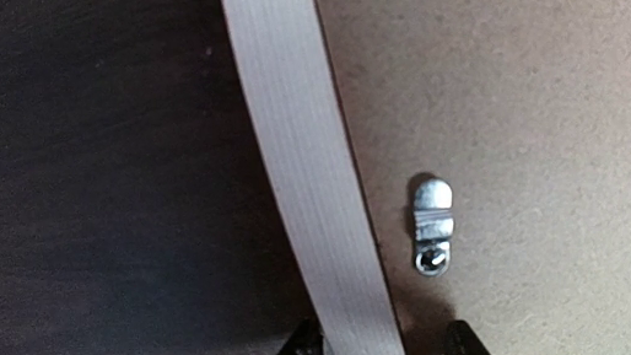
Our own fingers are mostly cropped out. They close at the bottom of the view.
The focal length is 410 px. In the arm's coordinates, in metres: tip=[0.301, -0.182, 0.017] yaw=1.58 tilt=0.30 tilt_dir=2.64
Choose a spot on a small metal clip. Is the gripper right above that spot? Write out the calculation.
Small metal clip: pixel (433, 218)
Going straight down, the gripper lands at: (379, 342)
Offset right in the picture ≈ 0.013 m
Offset up in the picture ≈ 0.033 m
Picture right, in the arm's axes = (cos(yaw), sin(yaw)) = (cos(1.58), sin(1.58)) = (-0.009, 1.000)
Picture up, in the arm's axes = (-sin(yaw), cos(yaw)) = (-1.000, -0.009)
Move = offset right · picture right + offset up · picture up = 0.013 · (-0.009, 1.000) + 0.033 · (-1.000, -0.009) = (-0.033, 0.013) m
New position = tip + move = (0.301, -0.182) + (-0.033, 0.013) = (0.268, -0.169) m
Length of the move = √((-0.033)² + 0.013²) = 0.035 m
Lined up (within 0.02 m)? 0.035 ≥ 0.02, so no
